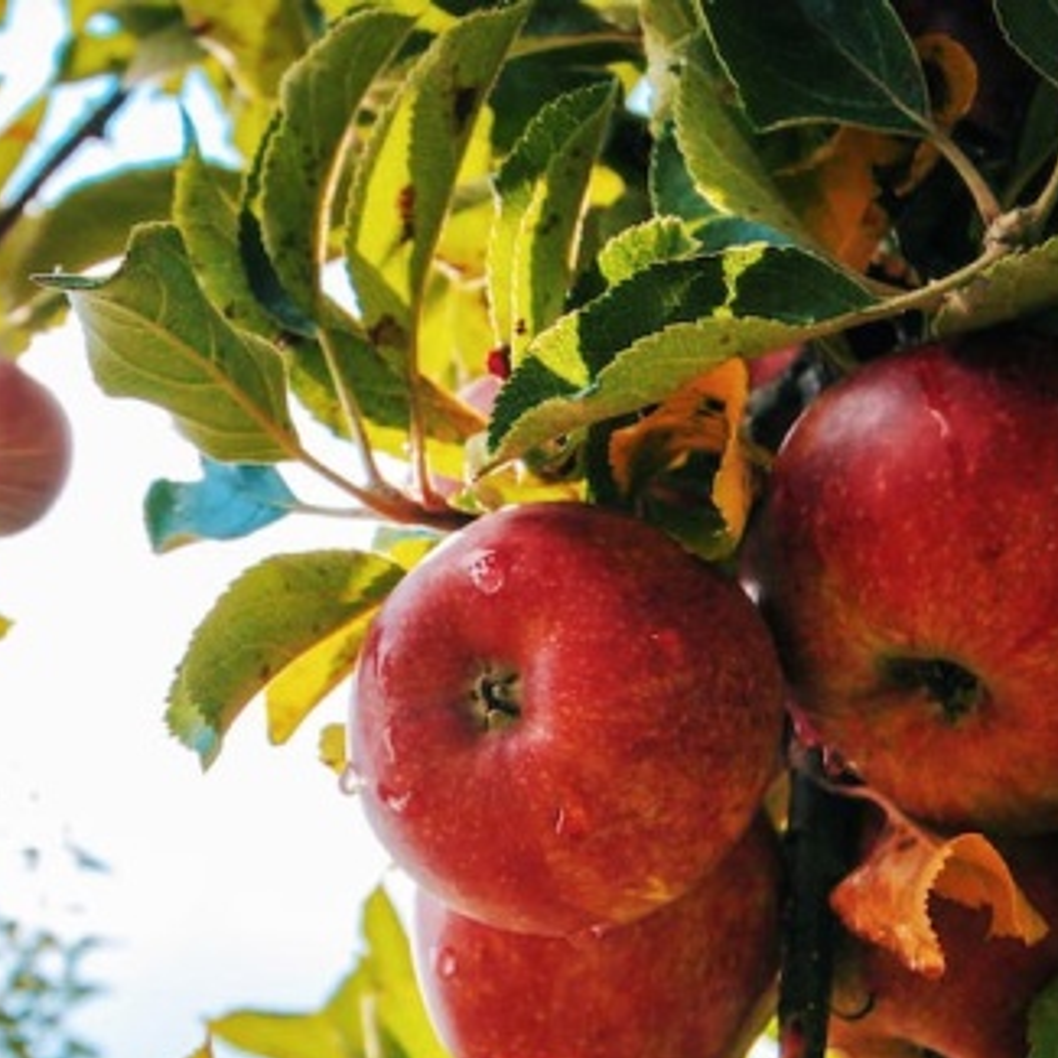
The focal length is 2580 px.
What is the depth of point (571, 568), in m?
0.394
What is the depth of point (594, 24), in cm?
48.7
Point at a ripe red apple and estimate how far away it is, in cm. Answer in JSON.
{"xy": [994, 584], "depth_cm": 38.2}
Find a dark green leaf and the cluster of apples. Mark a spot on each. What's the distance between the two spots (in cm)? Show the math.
Dark green leaf: at (183, 353), depth ≈ 43.1 cm
Cluster of apples: at (883, 652), depth ≈ 39.5 cm
Gap across the image ≈ 12.0 cm
Depth gap = 43.1 − 39.5 = 3.6 cm
Straight-line distance = √(gap across the image² + depth gap²) = √(12.0² + 3.6²) = 12.5 cm
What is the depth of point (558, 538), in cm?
39.7
